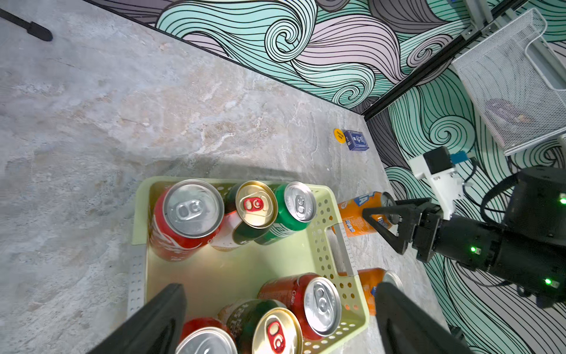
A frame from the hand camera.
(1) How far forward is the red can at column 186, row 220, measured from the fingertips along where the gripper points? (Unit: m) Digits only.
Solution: 0.083
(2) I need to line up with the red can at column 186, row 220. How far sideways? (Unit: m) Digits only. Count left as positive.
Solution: 0.084
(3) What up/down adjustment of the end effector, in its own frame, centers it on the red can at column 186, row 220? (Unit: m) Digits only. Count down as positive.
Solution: 0.024
